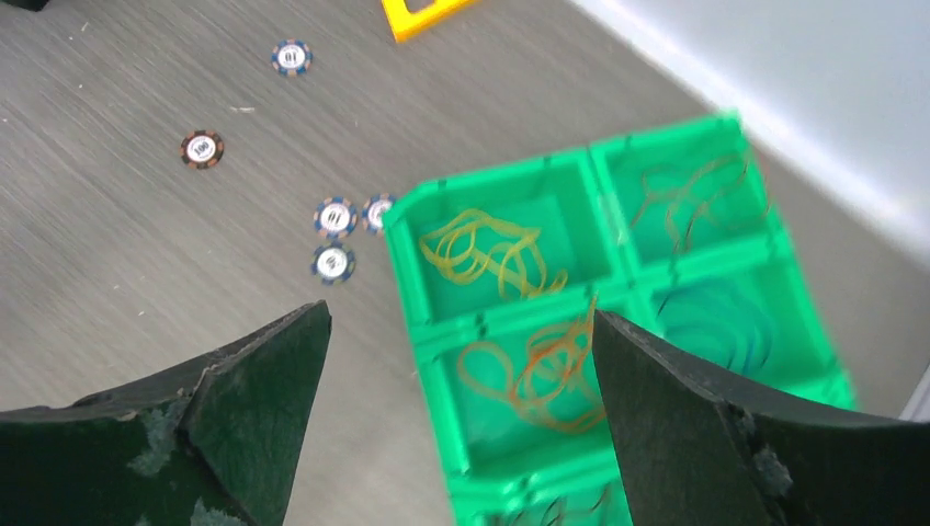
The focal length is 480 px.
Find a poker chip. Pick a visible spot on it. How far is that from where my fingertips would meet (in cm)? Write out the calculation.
Where the fingertips would meet: at (457, 318), depth ≈ 14.9 cm
Poker chip: at (202, 145), depth ≈ 45.7 cm
Ahead = object depth - fingertip depth = 45.7 - 14.9 = 30.8 cm
Right of the fingertips ≈ -25.4 cm
Down from the fingertips ≈ -13.3 cm
Straight-line distance = √(ahead² + right² + down²) = √(30.8² + (-25.4)² + (-13.3)²) = 42.1 cm
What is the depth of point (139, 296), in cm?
42.5
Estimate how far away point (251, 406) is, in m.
0.10
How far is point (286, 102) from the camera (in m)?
0.47
